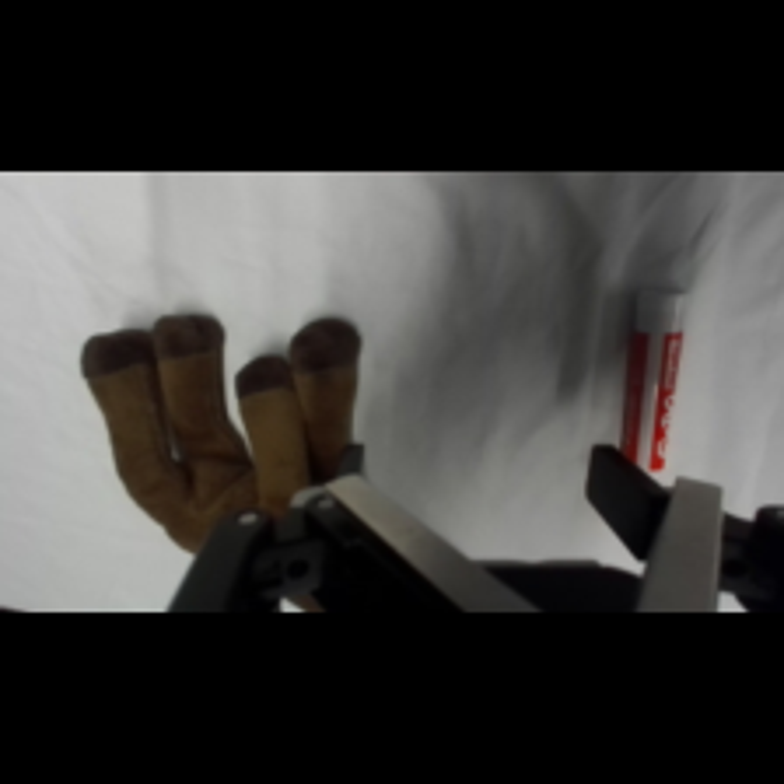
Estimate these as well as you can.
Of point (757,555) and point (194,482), point (194,482) is lower.
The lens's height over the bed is 8.2 inches.
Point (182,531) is 1.6 inches above the bed.
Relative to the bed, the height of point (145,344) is 0.8 inches.
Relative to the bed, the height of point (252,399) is 1.1 inches.
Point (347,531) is 5.0 inches above the bed.
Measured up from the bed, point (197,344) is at 0.6 inches.
